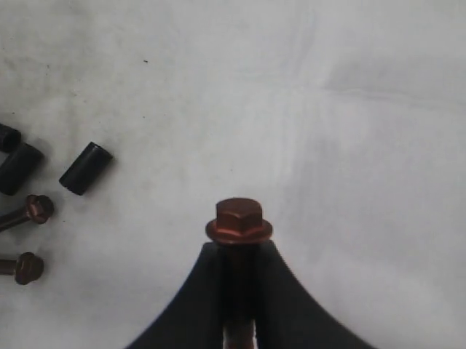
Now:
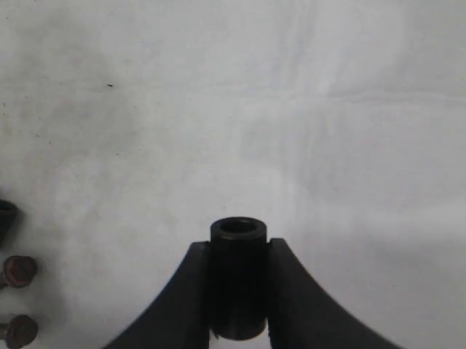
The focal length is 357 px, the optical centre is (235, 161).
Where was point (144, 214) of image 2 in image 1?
[160, 170]
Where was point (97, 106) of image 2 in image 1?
[132, 76]
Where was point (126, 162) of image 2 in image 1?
[150, 124]
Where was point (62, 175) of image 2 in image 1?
[92, 131]
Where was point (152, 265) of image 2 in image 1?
[161, 214]
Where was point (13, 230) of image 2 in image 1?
[36, 176]
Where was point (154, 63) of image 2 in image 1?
[185, 48]
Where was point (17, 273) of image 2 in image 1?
[39, 208]
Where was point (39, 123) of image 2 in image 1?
[78, 86]
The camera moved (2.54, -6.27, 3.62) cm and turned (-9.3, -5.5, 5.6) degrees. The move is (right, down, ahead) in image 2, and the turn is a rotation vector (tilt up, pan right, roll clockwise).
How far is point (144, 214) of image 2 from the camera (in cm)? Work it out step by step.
Same point in image 1: (160, 170)
Lens distortion: small
With the camera's turn undone = (160, 170) rotated by (9.3, 5.5, -5.6) degrees = (193, 118)
Shift in y = 118 - 214 = -96 px
Pixels from centre = 118 - 161 = -43 px
Depth = (focal length * move down - pixels from centre * move ahead) / shift = (357 * (-6.27) - (-43) * 3.62) / (-96) = (-2238.39 - (-155.66)) / (-96) = -2082.73 / (-96) = 21.7 cm
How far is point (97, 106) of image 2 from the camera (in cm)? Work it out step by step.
Same point in image 1: (132, 76)
Lens distortion: small
With the camera's turn undone = (132, 76) rotated by (9.3, 5.5, -5.6) degrees = (153, 24)
Shift in y = 24 - 106 = -82 px
Pixels from centre = 24 - 161 = -137 px
Depth = (focal length * move down - pixels from centre * move ahead) / shift = (357 * (-6.27) - (-137) * 3.62) / (-82) = (-2238.39 - (-495.94)) / (-82) = -1742.45 / (-82) = 21.2 cm
